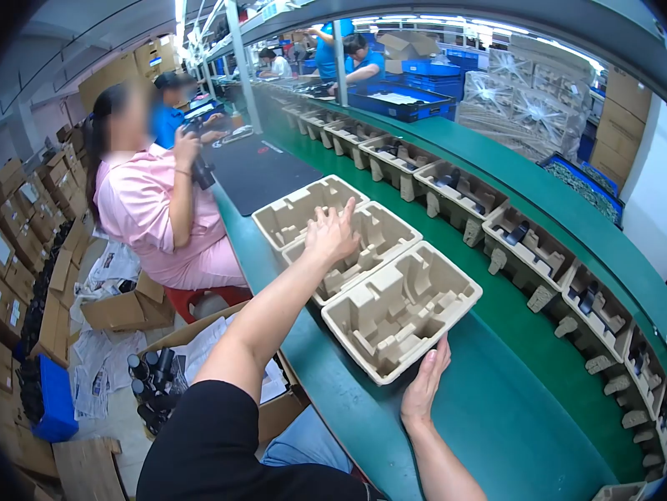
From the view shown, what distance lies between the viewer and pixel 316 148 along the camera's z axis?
104.6 cm

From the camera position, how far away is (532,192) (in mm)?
686

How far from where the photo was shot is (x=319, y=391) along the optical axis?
0.381m

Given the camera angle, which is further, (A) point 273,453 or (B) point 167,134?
(B) point 167,134

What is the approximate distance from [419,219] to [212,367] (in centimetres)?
60.3

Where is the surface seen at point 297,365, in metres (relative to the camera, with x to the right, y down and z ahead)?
(-0.066, 0.202, 0.419)

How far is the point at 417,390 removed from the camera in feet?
0.970

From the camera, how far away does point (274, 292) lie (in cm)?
34.4

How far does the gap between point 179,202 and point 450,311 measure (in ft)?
2.394

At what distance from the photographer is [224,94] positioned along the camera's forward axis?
2.306 metres

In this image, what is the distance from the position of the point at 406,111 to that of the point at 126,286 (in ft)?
6.052

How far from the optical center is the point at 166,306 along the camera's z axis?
4.368ft

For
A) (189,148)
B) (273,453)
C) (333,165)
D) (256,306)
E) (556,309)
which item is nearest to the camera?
(256,306)

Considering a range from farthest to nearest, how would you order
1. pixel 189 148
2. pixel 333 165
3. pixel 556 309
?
1. pixel 333 165
2. pixel 189 148
3. pixel 556 309

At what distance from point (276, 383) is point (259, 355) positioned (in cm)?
58.3

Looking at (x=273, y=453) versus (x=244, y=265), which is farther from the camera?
(x=244, y=265)

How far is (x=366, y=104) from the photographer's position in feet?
4.017

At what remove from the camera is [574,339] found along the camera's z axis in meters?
0.341

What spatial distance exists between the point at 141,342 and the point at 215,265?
1028 mm

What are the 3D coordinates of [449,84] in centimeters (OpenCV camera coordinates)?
(125.3, -182.5, 215.4)

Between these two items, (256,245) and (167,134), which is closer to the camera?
(256,245)

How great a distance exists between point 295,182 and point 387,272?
511mm

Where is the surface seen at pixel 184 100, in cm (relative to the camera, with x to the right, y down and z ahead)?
(-91.2, -90.8, 115.7)
